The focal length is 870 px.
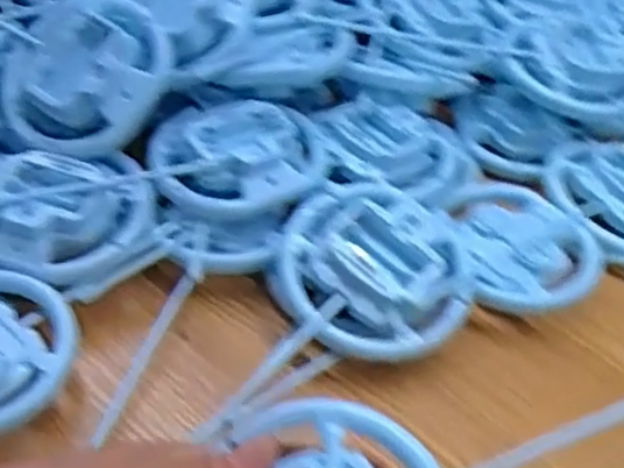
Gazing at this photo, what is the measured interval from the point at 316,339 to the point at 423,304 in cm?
6.0

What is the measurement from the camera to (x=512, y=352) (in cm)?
49.5

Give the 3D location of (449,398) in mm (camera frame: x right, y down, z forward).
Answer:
(76, 91, 483)

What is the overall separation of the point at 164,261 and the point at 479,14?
12.13 inches

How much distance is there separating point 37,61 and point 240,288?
18.7 centimetres

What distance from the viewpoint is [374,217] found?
47.1 centimetres

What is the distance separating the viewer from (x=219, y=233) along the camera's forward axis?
51.5 centimetres

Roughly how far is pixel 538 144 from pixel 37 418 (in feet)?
1.25

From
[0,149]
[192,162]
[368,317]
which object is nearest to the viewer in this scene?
[368,317]

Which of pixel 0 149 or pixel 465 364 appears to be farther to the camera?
pixel 0 149

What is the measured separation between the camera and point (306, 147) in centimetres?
54.9

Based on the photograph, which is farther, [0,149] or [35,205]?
[0,149]

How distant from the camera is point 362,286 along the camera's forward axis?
0.46 meters

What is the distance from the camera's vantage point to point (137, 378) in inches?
18.16

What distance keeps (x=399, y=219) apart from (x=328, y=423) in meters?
0.17

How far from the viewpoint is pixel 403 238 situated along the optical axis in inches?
18.49

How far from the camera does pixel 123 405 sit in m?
0.45

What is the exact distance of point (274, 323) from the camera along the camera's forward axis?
50.1 cm

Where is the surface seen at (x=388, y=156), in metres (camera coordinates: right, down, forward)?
(0.047, -0.048, 0.536)

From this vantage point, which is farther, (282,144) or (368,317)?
(282,144)

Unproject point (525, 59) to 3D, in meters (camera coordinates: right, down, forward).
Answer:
(0.155, -0.126, 0.631)

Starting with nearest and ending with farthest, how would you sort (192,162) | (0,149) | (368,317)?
(368,317) < (192,162) < (0,149)

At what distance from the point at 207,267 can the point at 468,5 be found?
0.30 m
